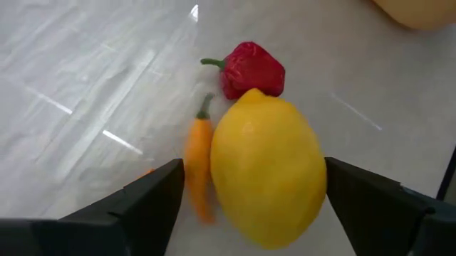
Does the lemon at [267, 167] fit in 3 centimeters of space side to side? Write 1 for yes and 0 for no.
0
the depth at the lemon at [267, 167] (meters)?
0.084
